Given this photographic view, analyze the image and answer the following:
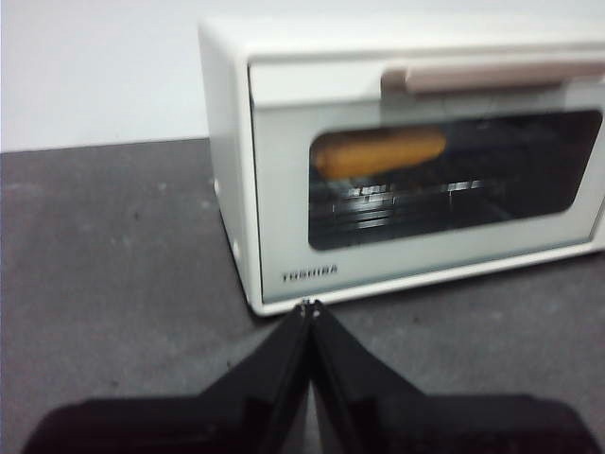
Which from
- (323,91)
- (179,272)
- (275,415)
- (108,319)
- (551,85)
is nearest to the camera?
(275,415)

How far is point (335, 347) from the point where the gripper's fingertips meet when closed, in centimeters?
2.7

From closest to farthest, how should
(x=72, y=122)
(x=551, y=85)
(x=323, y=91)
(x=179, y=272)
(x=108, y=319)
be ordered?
1. (x=323, y=91)
2. (x=551, y=85)
3. (x=108, y=319)
4. (x=179, y=272)
5. (x=72, y=122)

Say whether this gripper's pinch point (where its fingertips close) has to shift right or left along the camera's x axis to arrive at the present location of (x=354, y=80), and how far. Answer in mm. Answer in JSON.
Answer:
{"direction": "right", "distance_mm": 24}

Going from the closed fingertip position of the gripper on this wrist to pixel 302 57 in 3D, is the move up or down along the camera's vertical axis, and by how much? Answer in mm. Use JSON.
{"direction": "up", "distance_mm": 119}

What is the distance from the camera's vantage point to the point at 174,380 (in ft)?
0.942

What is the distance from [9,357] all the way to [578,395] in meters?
0.385

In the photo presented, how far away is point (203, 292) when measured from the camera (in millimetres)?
365

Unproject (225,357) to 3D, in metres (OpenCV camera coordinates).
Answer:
(-0.060, 0.092, 0.304)

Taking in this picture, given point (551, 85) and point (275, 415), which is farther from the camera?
point (551, 85)

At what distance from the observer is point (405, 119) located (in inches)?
10.47

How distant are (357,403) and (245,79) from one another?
0.632ft

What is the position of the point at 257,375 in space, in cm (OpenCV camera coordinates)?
(-1.0, 3.0, 8.6)

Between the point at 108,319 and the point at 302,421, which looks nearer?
the point at 302,421

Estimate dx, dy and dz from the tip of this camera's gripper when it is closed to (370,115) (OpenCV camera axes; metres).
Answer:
(0.035, -0.097, 0.134)

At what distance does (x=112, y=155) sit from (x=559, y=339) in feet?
1.982

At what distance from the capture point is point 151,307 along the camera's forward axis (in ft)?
1.142

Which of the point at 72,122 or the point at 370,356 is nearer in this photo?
the point at 370,356

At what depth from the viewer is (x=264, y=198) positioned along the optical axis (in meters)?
0.266

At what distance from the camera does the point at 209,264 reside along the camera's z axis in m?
0.400

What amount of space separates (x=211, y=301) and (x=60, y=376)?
0.116 meters

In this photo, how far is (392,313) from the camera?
1.134ft

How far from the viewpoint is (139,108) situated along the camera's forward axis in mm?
671

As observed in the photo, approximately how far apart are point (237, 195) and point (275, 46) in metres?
0.100

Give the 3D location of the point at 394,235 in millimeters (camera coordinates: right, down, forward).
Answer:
(63, 6, 316)

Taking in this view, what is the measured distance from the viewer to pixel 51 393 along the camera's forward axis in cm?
27.5

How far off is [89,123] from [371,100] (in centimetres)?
56.4
